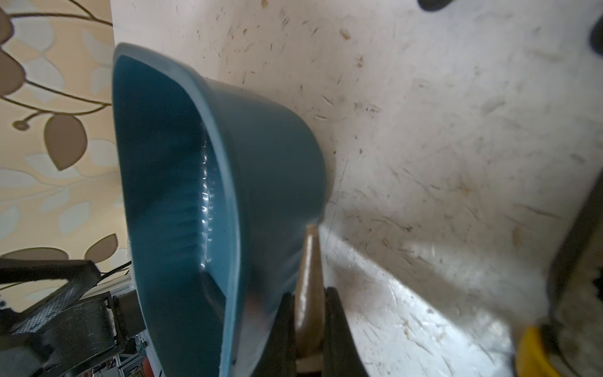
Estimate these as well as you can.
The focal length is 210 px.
**Question:** The point at (453,161) is how far from the camera in cm?
**Answer:** 7.8 centimetres

**Question:** need distance the point at (453,161) to the point at (294,332)
In cm, please.
**Answer:** 8.1 centimetres

**Question:** Please tell me the depth of the point at (360,211) as seen from the camera. In cm, please.
**Answer:** 10.6 centimetres

**Question:** Depth reading at the point at (294,332) in cm?
**Answer:** 7.3 centimetres

**Question:** Is the point at (237,252) more distant from the camera than 3 centimetres?
**Answer:** yep

